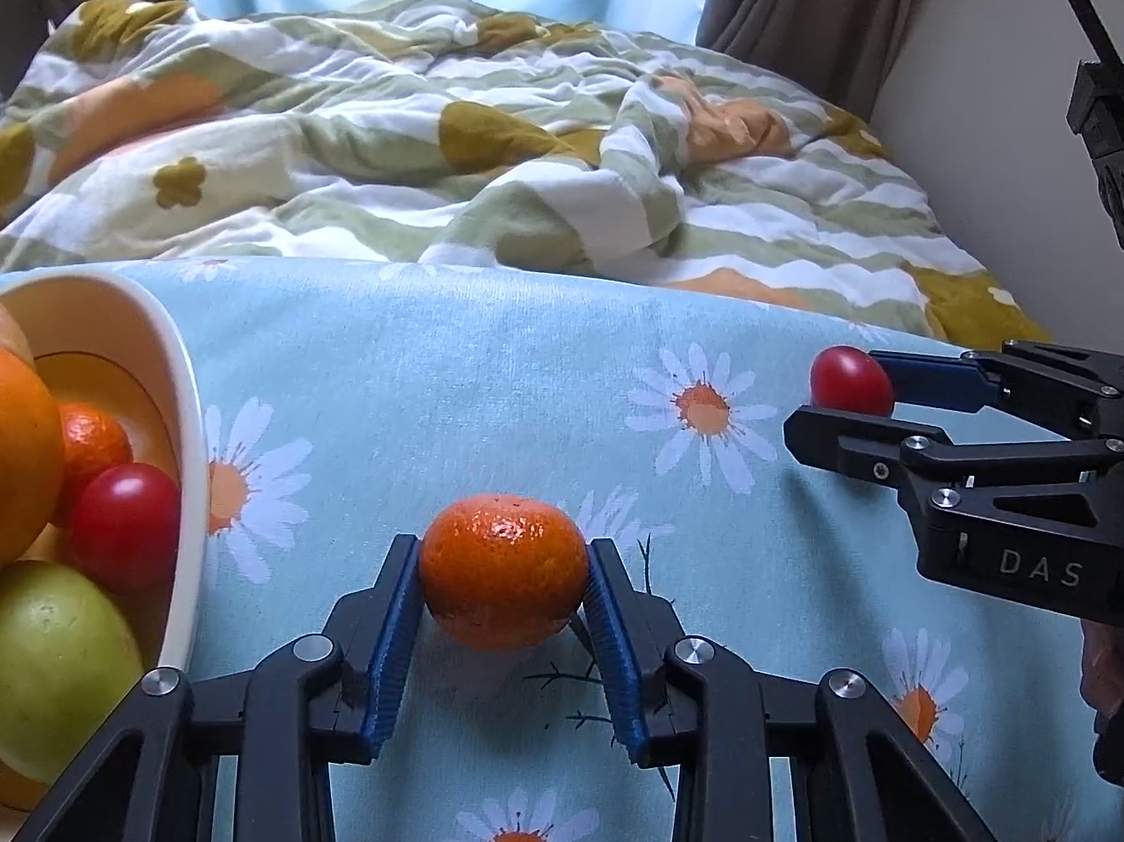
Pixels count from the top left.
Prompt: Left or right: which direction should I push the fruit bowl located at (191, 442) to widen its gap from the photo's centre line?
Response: Left

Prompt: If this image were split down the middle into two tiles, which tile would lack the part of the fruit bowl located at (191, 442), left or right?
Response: Right

